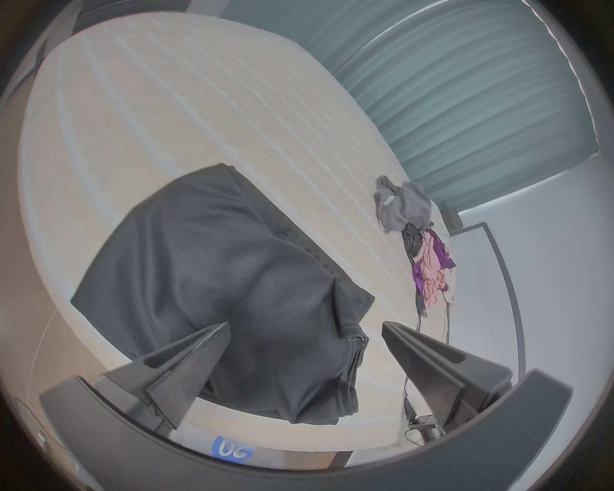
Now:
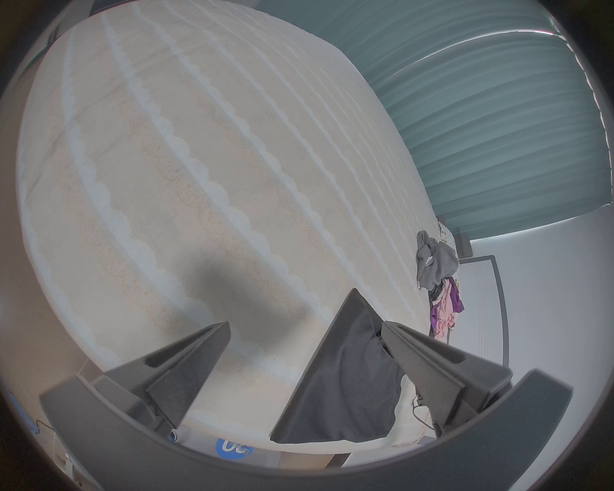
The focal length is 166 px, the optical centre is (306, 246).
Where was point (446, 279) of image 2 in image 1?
[425, 231]
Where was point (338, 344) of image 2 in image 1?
[173, 198]
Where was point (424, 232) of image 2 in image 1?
[384, 177]
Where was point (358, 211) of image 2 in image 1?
[254, 117]
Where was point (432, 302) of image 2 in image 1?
[412, 259]
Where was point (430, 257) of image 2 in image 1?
[391, 196]
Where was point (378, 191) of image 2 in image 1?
[298, 117]
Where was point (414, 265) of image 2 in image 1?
[372, 204]
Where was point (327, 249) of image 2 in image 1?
[196, 129]
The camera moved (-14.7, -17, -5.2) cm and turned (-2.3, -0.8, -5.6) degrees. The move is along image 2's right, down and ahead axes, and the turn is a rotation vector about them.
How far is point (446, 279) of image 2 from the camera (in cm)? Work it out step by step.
Match in image 1: (425, 231)
Lens distortion: too large to triangulate
Estimated depth ≈ 56.9 cm
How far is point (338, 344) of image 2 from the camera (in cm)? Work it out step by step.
Match in image 1: (173, 198)
Lens distortion: too large to triangulate
Estimated depth ≈ 17.1 cm
